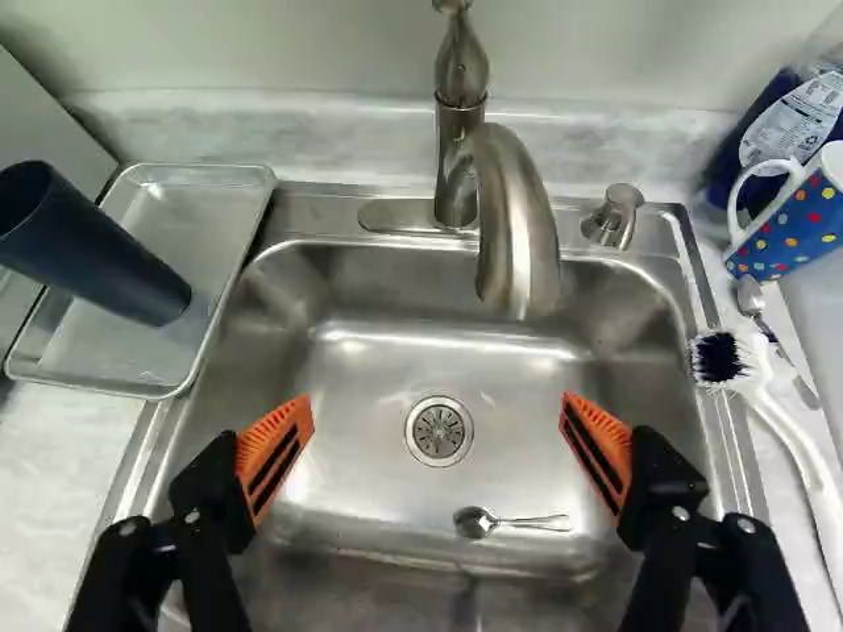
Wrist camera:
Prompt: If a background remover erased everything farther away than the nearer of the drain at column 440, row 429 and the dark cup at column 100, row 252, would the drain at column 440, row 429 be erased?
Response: yes

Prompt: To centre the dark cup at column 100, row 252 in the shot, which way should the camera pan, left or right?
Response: left

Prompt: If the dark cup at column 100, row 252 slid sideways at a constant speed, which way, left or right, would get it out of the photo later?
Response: right

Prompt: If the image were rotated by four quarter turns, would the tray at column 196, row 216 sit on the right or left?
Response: left

